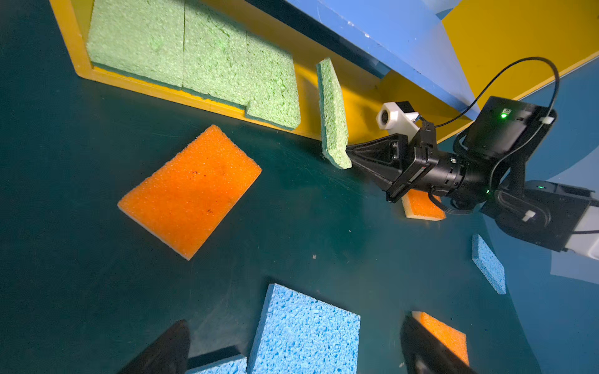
Question: If the blue sponge @ [309, 333] and the small orange sponge @ [182, 201] swapped places, which one would move leftward in the picture, the blue sponge @ [309, 333] or the small orange sponge @ [182, 201]?
Answer: The blue sponge.

Question: If the image were rotated 90 degrees clockwise, would the small orange sponge @ [182, 201] be above or below the blue sponge @ [309, 333]?
Answer: Above.

